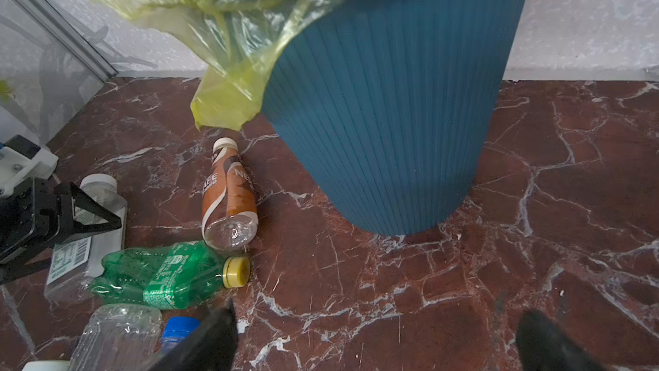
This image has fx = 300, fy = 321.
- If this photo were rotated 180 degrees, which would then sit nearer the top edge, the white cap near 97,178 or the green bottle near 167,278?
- the green bottle
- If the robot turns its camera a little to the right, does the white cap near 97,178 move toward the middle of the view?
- no
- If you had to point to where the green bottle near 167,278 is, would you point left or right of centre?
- left
